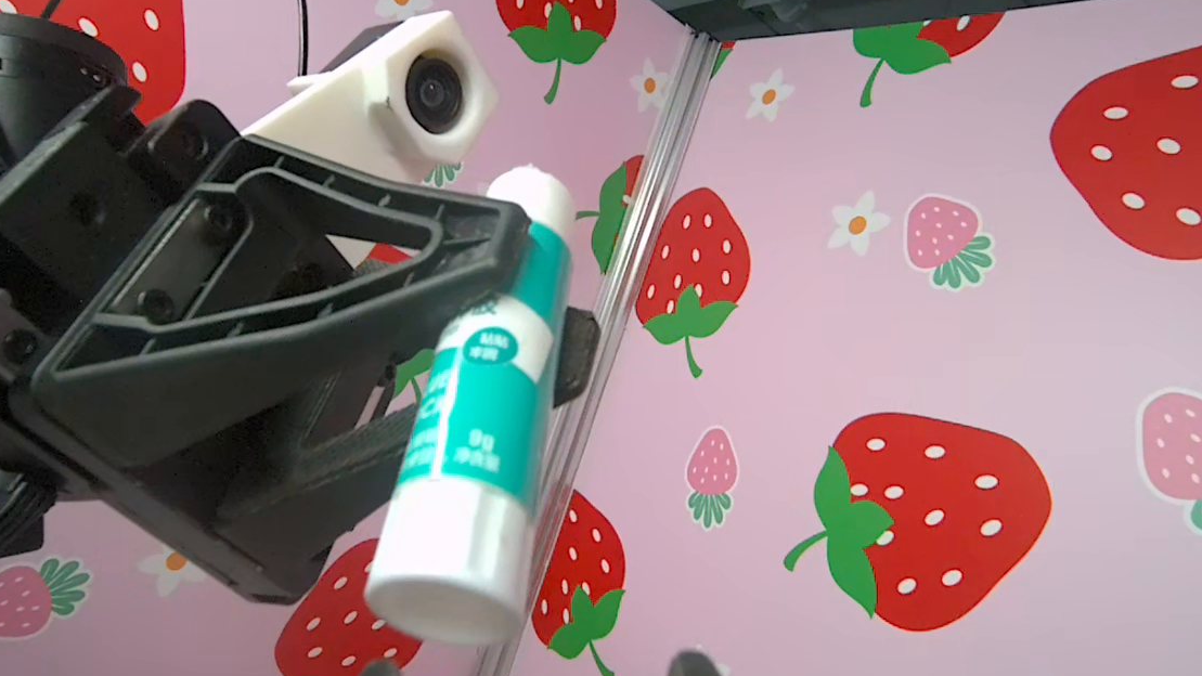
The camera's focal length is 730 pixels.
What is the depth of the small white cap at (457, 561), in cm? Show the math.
True size: about 1.8 cm
Opposite edges: (380, 542), (523, 578)
Apparent size = sqrt((523 - 380)^2 + (578 - 542)^2) = 147 px
Depth = focal length * true size / apparent size = 730 * 1.8 / 147 = 8.9 cm
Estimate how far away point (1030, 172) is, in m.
0.627
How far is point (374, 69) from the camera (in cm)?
21.5
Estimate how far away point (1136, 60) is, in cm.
58.9
